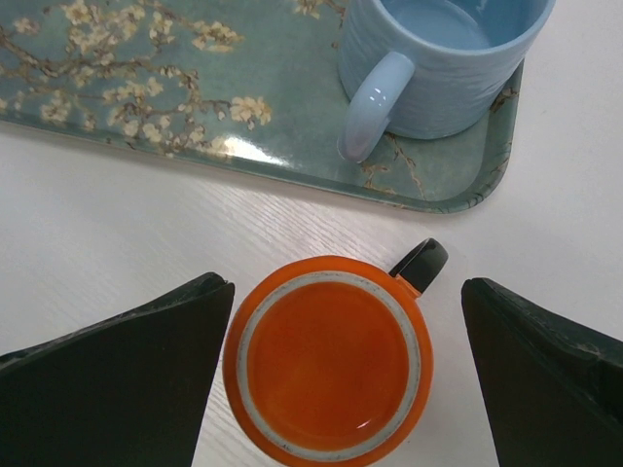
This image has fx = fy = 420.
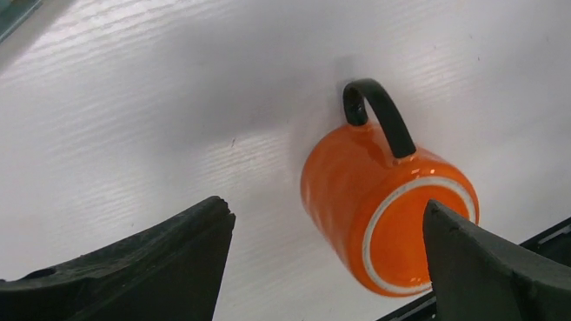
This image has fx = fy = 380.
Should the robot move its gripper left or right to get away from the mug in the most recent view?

left

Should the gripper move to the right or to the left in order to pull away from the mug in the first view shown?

left

